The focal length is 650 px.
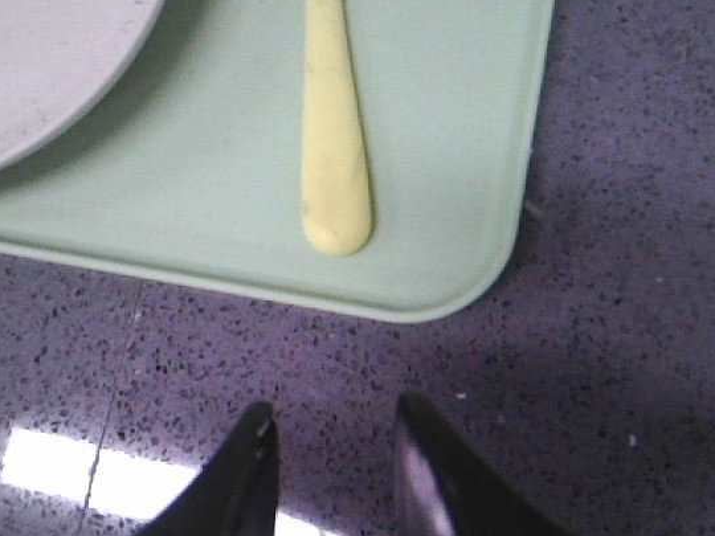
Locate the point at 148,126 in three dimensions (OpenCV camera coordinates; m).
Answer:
(-0.072, -0.049, 0.223)

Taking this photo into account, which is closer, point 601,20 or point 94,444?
point 94,444

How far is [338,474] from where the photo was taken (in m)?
0.205

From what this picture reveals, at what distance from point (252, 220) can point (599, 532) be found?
0.145 m

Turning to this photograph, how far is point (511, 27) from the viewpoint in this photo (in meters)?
0.225

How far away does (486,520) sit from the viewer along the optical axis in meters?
0.075

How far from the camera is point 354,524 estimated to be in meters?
0.203

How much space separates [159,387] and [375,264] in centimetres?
8.1

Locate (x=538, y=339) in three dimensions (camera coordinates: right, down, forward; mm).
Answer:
(57, 23, 211)

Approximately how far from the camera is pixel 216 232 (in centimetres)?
21.6

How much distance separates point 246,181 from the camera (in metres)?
0.220

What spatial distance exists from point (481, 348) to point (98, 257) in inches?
5.04

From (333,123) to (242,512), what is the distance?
15.8 cm

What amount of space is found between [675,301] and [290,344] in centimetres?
12.3

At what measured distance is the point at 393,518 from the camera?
20.3cm

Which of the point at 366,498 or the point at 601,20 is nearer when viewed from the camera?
the point at 366,498

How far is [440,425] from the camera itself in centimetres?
10.1

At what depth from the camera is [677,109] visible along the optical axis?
0.222 m

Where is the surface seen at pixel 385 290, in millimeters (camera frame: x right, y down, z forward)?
(9, 7, 209)

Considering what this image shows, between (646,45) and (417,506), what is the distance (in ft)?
0.631
